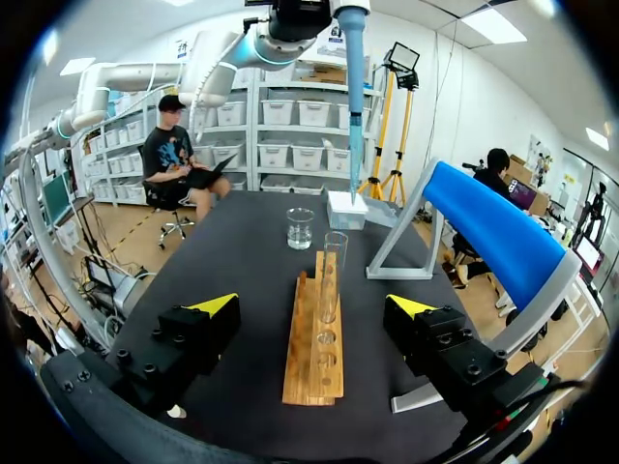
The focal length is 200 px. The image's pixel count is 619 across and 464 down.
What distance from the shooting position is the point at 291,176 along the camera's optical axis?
7.153ft

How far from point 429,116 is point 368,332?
2604mm

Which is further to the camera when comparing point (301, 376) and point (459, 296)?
point (459, 296)

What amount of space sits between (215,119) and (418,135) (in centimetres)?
229.2

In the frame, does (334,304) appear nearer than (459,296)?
Yes

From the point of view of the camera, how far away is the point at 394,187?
192.3 cm

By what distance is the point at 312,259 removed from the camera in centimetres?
46.2

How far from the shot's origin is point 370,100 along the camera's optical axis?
1.860m

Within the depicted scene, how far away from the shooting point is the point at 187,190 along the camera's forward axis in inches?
51.43

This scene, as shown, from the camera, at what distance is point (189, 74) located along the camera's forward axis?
22.2cm

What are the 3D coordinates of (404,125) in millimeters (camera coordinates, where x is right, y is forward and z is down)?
(889, 1677, -981)

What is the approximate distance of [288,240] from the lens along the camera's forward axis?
49.5cm

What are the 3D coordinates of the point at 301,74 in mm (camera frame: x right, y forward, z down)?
(-131, 1728, -1595)

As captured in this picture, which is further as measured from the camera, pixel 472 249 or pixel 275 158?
pixel 275 158

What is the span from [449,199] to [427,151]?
246.2 centimetres

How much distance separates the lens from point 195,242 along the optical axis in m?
0.475

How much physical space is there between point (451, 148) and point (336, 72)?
1782 mm

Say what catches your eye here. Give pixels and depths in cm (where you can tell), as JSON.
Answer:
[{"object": "beaker", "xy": [301, 229]}, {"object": "rack", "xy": [314, 338], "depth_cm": 20.9}, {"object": "test tube", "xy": [336, 275], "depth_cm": 19.5}]
